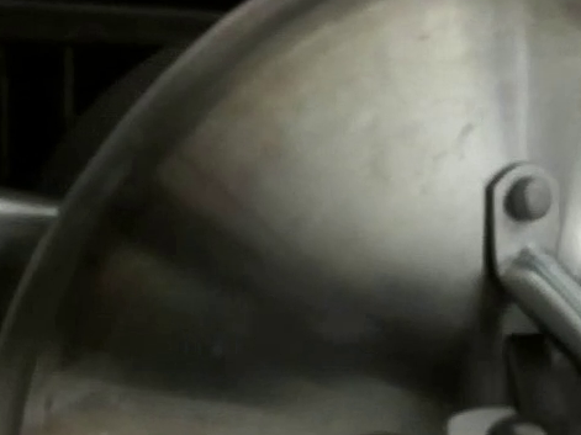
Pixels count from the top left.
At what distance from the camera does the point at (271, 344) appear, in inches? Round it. 6in
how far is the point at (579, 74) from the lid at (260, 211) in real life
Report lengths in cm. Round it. 7cm
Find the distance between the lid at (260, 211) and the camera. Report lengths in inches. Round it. 6in
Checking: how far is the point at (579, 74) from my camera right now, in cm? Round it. 17cm
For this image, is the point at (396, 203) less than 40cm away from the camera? yep
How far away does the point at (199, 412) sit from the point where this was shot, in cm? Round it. 15cm
